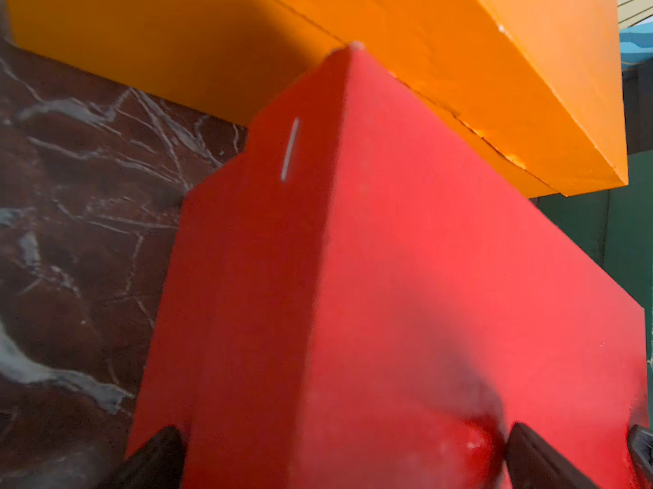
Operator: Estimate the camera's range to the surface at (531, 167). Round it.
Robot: 8 inches.
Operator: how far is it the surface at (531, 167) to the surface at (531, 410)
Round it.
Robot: 6 inches.
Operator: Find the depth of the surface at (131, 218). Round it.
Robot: 6 inches.
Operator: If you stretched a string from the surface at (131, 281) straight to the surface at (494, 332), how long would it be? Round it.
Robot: 5 inches.
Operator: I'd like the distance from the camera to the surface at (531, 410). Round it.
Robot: 4 inches.
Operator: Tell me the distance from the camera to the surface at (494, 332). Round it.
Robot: 4 inches.
